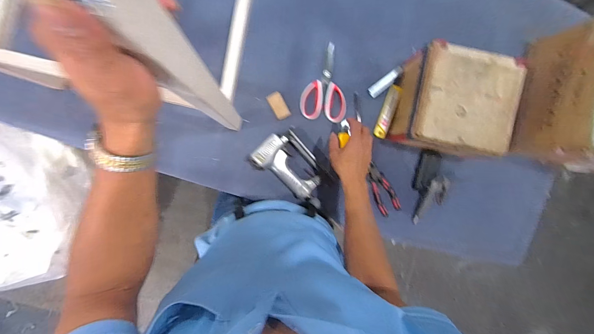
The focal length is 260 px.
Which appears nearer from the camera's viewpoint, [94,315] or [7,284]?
[94,315]

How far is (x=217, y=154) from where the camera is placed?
2.166 feet

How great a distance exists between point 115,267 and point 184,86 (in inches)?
8.20

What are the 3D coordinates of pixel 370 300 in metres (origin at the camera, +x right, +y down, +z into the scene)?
(0.081, 0.148, 0.289)

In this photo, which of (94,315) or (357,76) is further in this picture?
(357,76)

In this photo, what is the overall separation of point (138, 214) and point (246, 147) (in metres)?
0.413

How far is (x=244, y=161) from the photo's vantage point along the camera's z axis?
2.216ft

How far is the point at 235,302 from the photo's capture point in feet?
0.859

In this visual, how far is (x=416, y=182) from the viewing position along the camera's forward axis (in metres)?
0.693

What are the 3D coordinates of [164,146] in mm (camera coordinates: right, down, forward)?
(-307, -47, 602)

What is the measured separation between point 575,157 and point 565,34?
302 mm

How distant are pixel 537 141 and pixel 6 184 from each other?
66.85 inches

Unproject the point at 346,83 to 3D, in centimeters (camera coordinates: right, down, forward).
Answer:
(12.5, -21.3, 66.4)

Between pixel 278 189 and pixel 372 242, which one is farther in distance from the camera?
pixel 278 189

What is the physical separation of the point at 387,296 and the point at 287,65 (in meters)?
0.548

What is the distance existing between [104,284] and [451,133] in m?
0.638

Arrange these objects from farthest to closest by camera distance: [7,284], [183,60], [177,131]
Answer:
[7,284]
[177,131]
[183,60]

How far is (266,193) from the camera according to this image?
2.247 feet

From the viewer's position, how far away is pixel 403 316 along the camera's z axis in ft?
0.954

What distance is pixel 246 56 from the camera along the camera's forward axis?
2.078ft

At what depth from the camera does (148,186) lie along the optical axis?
27.5cm

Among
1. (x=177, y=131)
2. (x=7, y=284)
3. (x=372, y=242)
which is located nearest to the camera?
(x=372, y=242)

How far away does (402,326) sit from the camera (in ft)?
0.887
